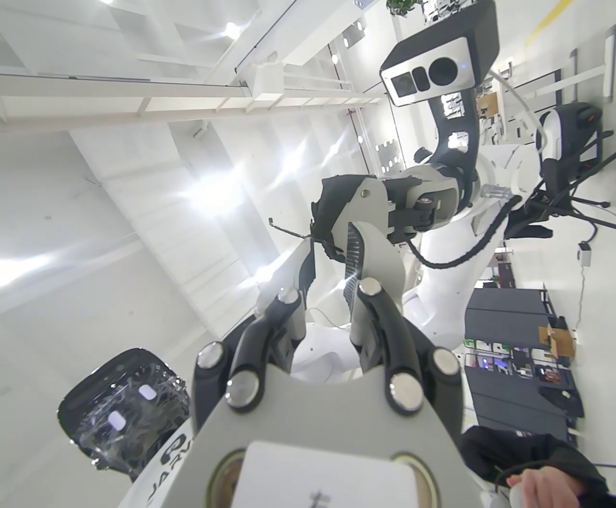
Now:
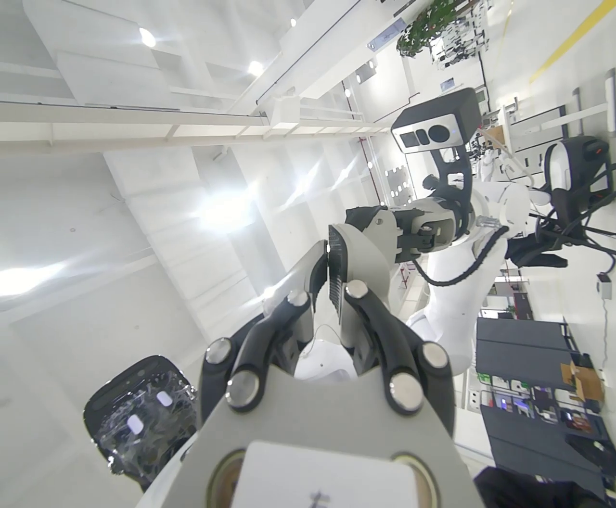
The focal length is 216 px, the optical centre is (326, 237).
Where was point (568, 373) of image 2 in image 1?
[545, 334]
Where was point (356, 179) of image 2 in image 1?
[346, 154]
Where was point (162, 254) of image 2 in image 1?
[148, 240]
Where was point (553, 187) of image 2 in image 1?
[544, 158]
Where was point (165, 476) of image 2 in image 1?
[144, 477]
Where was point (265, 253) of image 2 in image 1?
[256, 235]
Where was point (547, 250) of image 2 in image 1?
[534, 222]
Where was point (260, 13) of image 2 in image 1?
out of view
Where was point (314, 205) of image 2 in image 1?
[304, 183]
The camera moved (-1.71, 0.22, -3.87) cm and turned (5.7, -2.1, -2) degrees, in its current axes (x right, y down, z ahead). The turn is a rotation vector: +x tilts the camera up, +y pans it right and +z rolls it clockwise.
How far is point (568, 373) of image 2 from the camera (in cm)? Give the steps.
Same point in image 1: (545, 334)
Lens distortion: small
Without the rotation = (545, 334) rotated by (-5.7, 2.1, 2) degrees = (570, 374)
Parallax in x = 570 − 568 = 2 px, too small to triangulate
Depth by eye ≈ 318.7 cm
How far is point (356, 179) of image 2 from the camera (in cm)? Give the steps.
Same point in image 1: (346, 154)
Lens distortion: small
Without the rotation = (346, 154) rotated by (-5.7, 2.1, 2) degrees = (356, 178)
Parallax in y = 178 − 179 = -1 px, too small to triangulate
Depth by eye ≈ 706.3 cm
